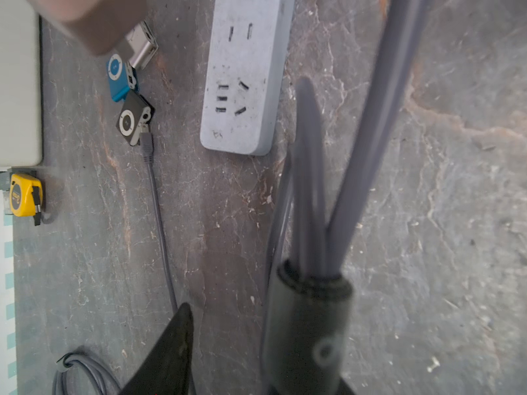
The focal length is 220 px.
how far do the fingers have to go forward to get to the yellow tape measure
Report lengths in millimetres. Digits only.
211
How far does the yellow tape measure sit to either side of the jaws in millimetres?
left: 293
